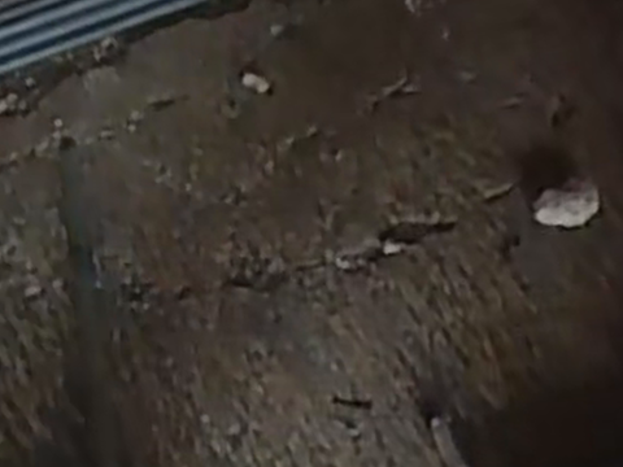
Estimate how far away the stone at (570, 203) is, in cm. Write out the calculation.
Edges: (533, 203), (600, 203)
Physical size ≈ 4.2 cm
Apparent size = 600 - 533 = 67 px
Focal length ≈ 1040 px
Distance from the camera = focal length × physical size / apparent size = 1040 × 4.2 / 67 = 65.2 cm
